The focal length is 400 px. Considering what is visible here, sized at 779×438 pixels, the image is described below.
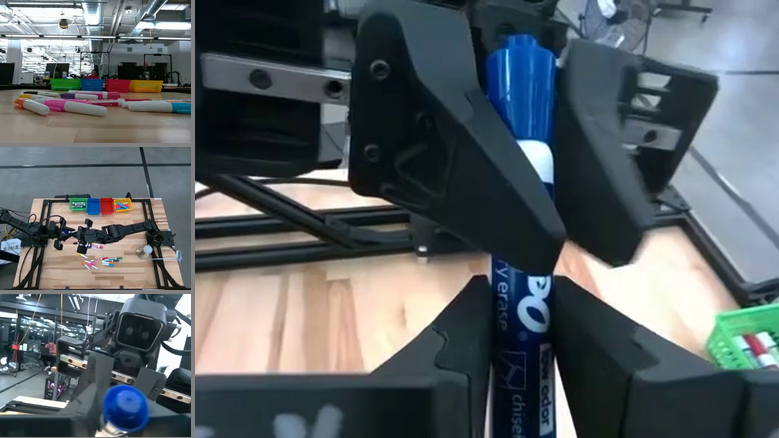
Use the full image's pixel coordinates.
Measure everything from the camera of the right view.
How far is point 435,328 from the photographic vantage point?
7.3 centimetres

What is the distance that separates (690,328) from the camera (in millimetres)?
504

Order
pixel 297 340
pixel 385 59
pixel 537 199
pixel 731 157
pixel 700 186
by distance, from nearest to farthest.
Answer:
pixel 537 199, pixel 385 59, pixel 297 340, pixel 700 186, pixel 731 157

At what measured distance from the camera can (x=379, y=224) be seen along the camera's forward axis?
1.783ft

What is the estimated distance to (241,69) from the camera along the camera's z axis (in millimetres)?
110

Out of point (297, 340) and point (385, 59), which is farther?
point (297, 340)

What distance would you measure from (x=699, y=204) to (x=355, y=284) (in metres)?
2.057

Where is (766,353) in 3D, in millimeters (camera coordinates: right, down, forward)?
(332, 160, 469)

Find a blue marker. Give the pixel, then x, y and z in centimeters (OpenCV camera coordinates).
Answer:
(521, 310), at (0.8, 2.0, 8.7)

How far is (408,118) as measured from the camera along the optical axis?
0.114 metres

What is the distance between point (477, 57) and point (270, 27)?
0.063 meters

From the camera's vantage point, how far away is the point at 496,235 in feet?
0.273

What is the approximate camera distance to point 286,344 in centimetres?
41.8

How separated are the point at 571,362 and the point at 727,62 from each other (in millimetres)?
4273

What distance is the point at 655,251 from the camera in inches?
23.29

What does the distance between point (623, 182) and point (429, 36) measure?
0.061 metres

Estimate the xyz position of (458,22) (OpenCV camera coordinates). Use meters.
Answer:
(-0.008, -0.053, 0.107)

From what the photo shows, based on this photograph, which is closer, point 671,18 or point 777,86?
point 777,86
